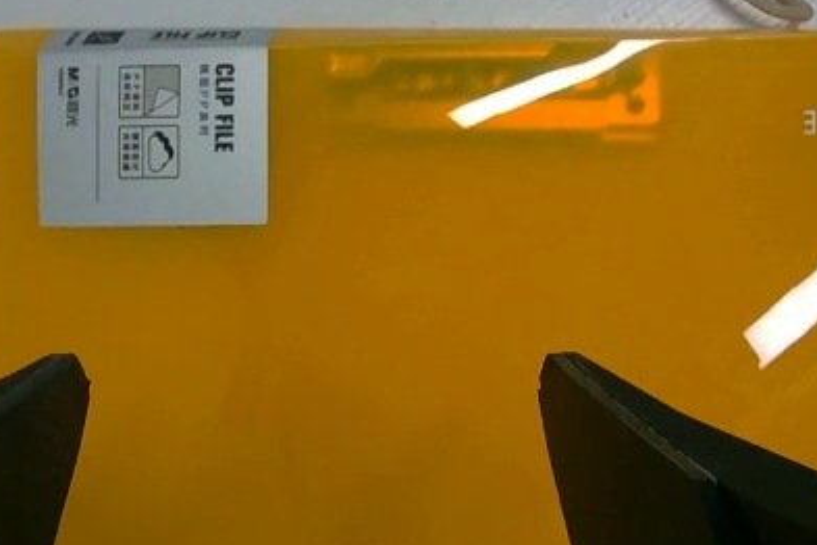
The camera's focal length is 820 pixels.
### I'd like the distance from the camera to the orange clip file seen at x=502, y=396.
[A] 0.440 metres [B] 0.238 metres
B

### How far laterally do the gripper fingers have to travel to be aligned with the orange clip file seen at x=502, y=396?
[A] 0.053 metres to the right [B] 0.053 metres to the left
A

